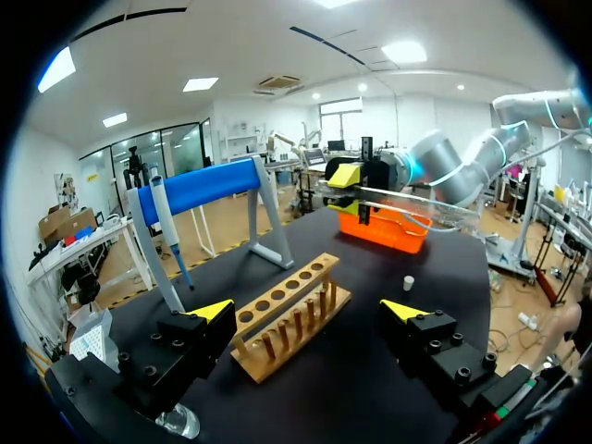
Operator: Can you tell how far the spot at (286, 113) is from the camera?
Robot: Roughly 5.10 meters from the viewpoint.
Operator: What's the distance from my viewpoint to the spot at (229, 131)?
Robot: It's 4.10 meters away.
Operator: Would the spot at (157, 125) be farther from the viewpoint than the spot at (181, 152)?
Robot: no
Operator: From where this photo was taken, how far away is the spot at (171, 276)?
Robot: Looks like 1.71 meters.
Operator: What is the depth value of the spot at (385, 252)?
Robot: I'd say 0.51 meters.
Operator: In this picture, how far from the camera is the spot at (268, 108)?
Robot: The spot at (268, 108) sits about 4.65 meters away.
